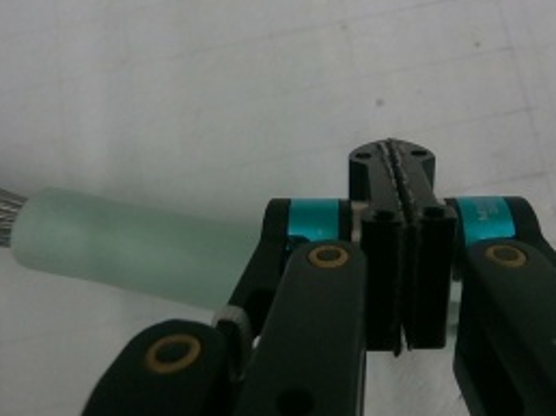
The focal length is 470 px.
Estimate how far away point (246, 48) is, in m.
0.149
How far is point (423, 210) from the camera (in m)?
0.078
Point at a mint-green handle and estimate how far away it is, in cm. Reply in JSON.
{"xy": [171, 255], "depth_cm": 11.7}
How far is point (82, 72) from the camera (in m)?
0.152
